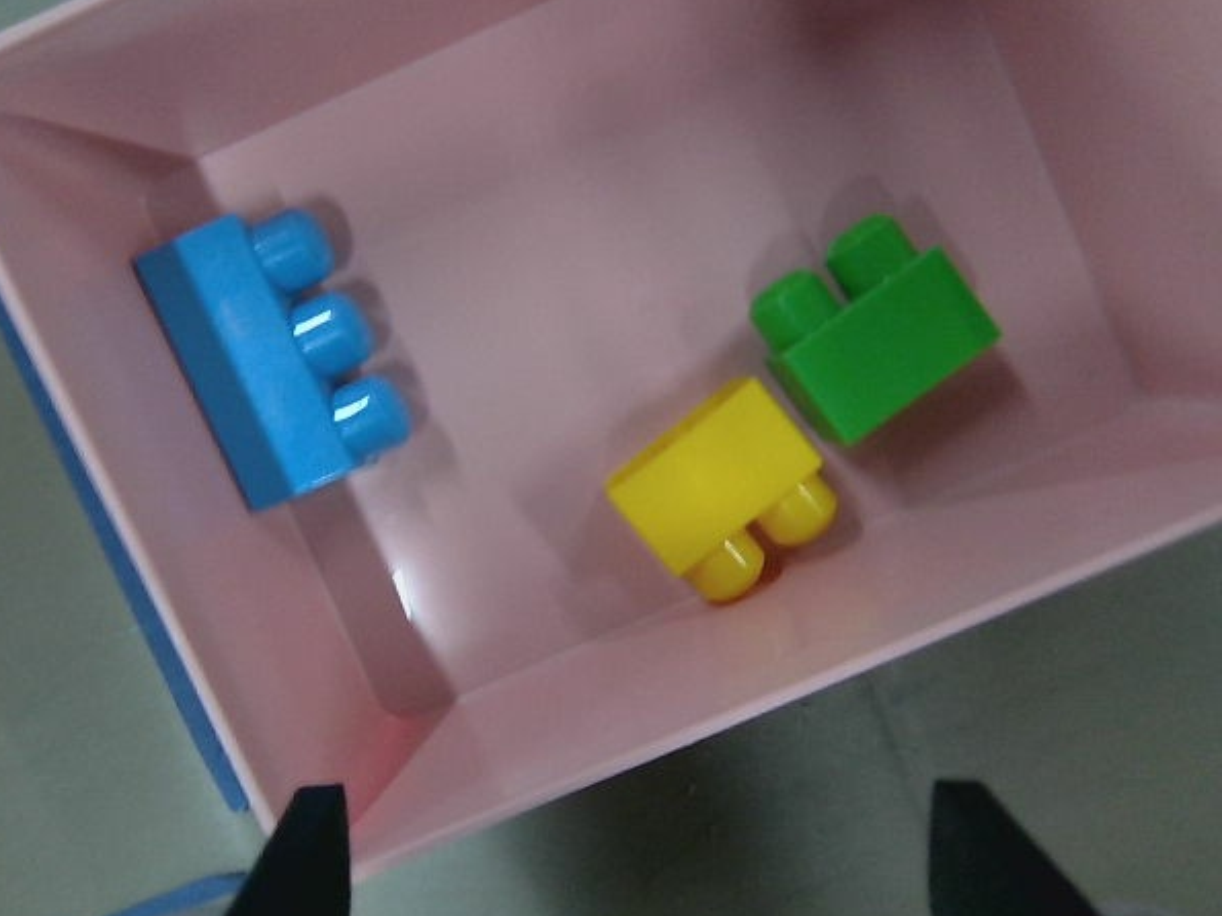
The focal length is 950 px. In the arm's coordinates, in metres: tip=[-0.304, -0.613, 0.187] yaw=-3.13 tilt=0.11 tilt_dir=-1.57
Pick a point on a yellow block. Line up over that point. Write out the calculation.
Yellow block: at (736, 467)
Spot straight below the gripper: (608, 602)
Offset right in the picture ≈ 0.043 m
Offset up in the picture ≈ 0.050 m
Picture right, in the arm's axes = (cos(yaw), sin(yaw)) = (cos(-3.13), sin(-3.13)) = (-1.000, -0.012)
Picture up, in the arm's axes = (-sin(yaw), cos(yaw)) = (0.012, -1.000)
Move = offset right × picture right + offset up × picture up = 0.043 × (-1.000, -0.012) + 0.050 × (0.012, -1.000) = (-0.042, -0.051) m
Target = tip + move = (-0.304, -0.613) + (-0.042, -0.051) = (-0.346, -0.664) m
Length of the move = √((-0.042)² + (-0.051)²) = 0.066 m
Lined up before moving (within 0.02 m)? 0.066 ≥ 0.02, so no
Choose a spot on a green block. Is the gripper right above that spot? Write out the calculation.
Green block: at (859, 360)
Spot straight below the gripper: (608, 602)
Offset right in the picture ≈ 0.083 m
Offset up in the picture ≈ 0.084 m
Picture right, in the arm's axes = (cos(yaw), sin(yaw)) = (cos(-3.13), sin(-3.13)) = (-1.000, -0.012)
Picture up, in the arm's axes = (-sin(yaw), cos(yaw)) = (0.012, -1.000)
Move = offset right × picture right + offset up × picture up = 0.083 × (-1.000, -0.012) + 0.084 × (0.012, -1.000) = (-0.082, -0.085) m
Target = tip + move = (-0.304, -0.613) + (-0.082, -0.085) = (-0.386, -0.698) m
Length of the move = √((-0.082)² + (-0.085)²) = 0.118 m
Lined up (within 0.02 m)? 0.118 ≥ 0.02, so no
